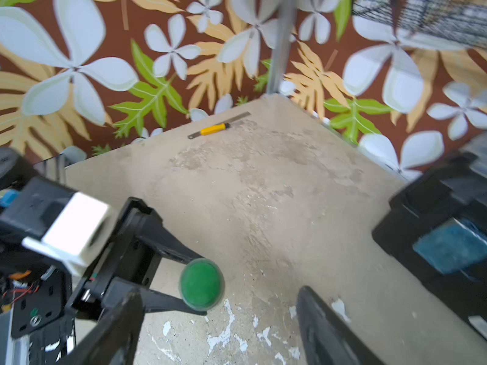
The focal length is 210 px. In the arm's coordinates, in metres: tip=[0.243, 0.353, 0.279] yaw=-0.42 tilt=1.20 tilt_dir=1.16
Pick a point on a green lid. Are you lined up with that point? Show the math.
Green lid: pixel (202, 278)
Where the gripper would land if it went straight down: (224, 355)
Gap right in the picture ≈ -0.014 m
Gap up in the picture ≈ 0.027 m
Picture right, in the arm's axes = (cos(yaw), sin(yaw)) = (cos(-0.42), sin(-0.42)) = (0.913, -0.408)
Picture up, in the arm's axes = (-sin(yaw), cos(yaw)) = (0.408, 0.913)
Move = gap right × picture right + gap up × picture up = -0.014 × (0.913, -0.408) + 0.027 × (0.408, 0.913) = (-0.002, 0.030) m
New position = tip + move = (0.243, 0.353) + (-0.002, 0.030) = (0.241, 0.383) m
Distance to move = √((-0.002)² + 0.030²) = 0.030 m
Lined up (within 0.02 m)? 0.030 ≥ 0.02, so no
